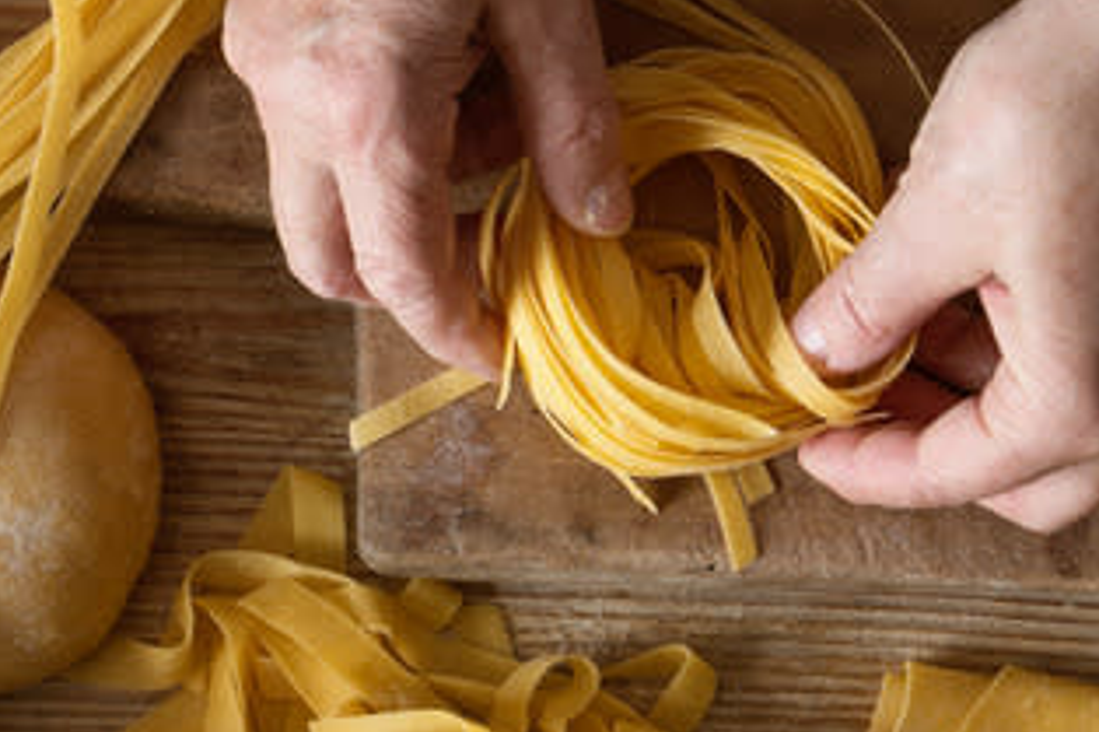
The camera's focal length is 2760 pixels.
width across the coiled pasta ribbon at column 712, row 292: 9.8 centimetres.
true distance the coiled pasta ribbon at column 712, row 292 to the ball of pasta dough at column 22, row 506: 16.7 centimetres.
